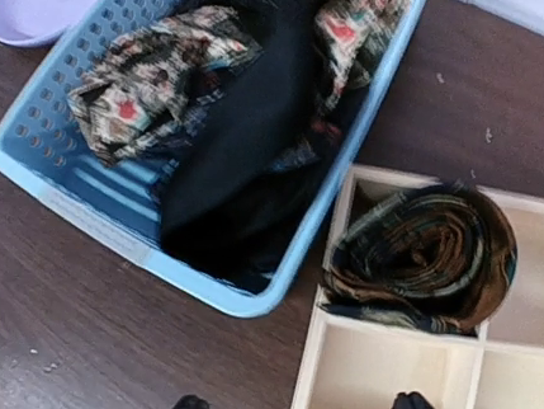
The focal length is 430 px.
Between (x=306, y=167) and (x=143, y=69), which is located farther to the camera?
(x=143, y=69)

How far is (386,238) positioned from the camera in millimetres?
218

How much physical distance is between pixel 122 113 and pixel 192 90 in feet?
0.19

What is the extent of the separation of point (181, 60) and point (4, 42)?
21.6cm

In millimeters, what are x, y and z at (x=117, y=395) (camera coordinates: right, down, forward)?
(-106, 130, 263)

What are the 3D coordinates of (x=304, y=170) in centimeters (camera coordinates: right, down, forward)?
(1.8, -1.8, 23.5)

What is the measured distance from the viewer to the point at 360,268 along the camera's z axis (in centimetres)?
21.2

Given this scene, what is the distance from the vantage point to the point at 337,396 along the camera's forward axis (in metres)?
0.25

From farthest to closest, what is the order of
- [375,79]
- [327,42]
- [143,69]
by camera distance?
[143,69]
[327,42]
[375,79]

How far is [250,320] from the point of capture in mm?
269

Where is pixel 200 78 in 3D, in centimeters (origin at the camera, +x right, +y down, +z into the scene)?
(-5.3, -9.2, 30.6)

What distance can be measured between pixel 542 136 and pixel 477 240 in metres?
0.15

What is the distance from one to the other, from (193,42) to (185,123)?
0.07 meters

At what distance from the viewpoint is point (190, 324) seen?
0.895 ft

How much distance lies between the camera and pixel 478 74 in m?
0.30

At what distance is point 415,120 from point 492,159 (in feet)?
0.21

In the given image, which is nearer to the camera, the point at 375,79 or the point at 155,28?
the point at 375,79

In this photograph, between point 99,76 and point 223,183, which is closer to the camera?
point 223,183

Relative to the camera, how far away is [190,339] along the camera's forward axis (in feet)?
0.88

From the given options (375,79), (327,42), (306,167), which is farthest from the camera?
(327,42)

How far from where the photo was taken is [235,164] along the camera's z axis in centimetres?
23.0

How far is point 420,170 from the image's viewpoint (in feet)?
0.94

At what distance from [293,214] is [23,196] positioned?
9.43 inches
